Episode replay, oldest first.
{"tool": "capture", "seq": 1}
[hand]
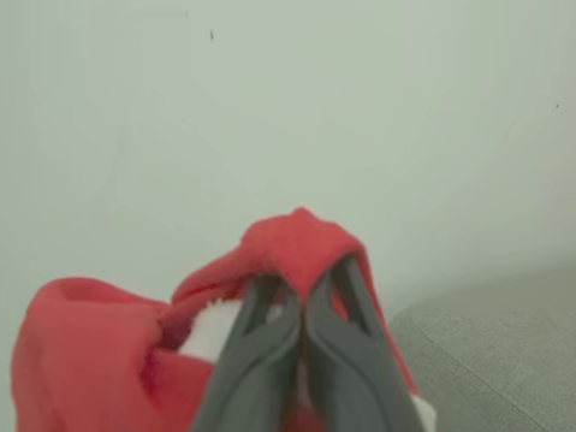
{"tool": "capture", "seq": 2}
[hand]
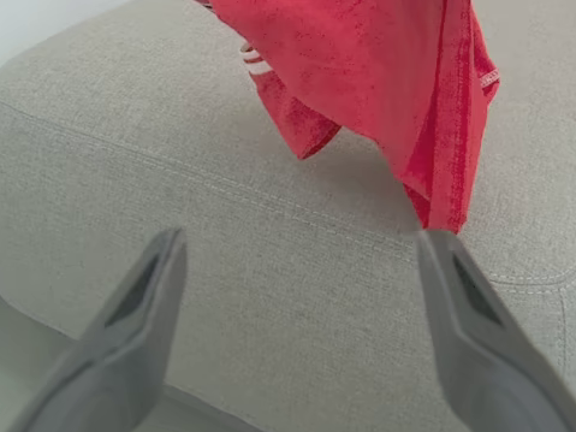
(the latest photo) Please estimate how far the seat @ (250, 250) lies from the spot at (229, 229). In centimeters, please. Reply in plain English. They're about 2.2 cm apart.
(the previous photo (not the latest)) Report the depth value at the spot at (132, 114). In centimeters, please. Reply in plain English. 56.7 cm or so.
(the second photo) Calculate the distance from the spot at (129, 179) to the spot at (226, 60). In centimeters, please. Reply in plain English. Estimated: 13.6 cm.
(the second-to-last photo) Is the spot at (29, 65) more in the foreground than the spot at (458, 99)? Yes
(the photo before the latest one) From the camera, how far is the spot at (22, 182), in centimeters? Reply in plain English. Roughly 54.1 cm.
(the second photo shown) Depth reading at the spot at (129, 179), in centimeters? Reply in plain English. It's 43.7 cm away.
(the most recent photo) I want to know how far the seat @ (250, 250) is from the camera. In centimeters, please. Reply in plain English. 41.0 cm from the camera.
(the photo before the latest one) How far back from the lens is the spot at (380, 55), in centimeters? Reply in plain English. Roughly 67.6 cm from the viewpoint.
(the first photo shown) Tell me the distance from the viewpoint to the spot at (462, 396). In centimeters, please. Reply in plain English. The camera is 55.9 cm from the spot at (462, 396).
